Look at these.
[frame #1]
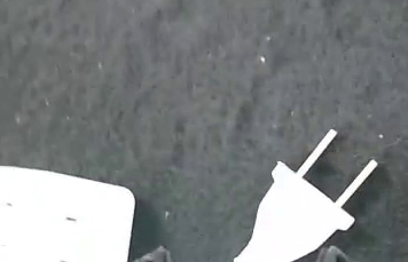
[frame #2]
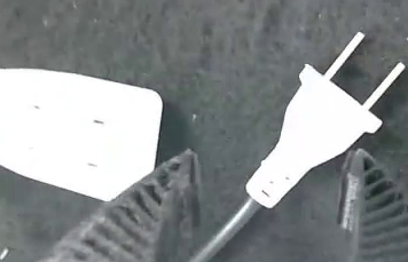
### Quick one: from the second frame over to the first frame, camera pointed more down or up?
Up

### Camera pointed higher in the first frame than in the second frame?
Yes

